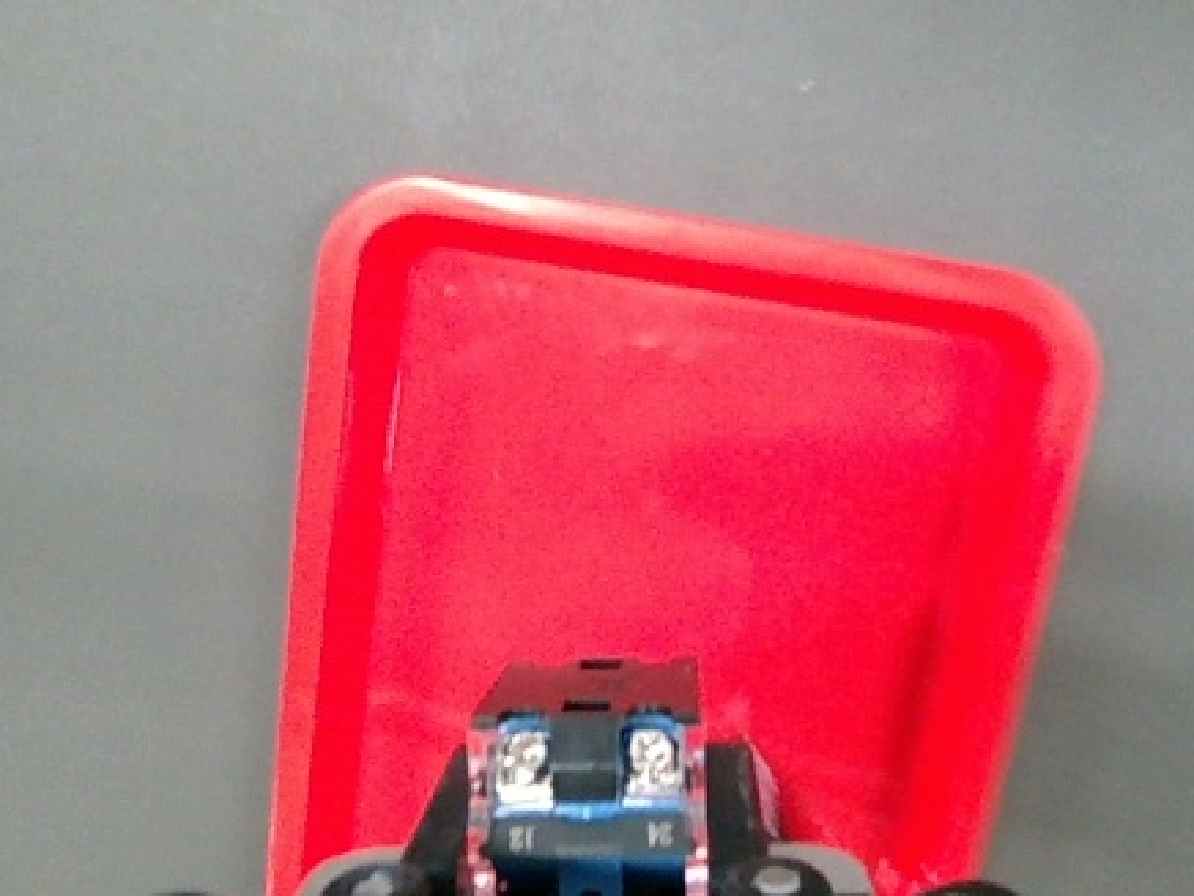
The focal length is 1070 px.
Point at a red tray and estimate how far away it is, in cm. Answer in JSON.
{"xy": [781, 458], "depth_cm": 39.0}
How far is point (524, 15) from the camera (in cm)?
36.7
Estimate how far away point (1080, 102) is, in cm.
35.8
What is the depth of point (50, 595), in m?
0.426
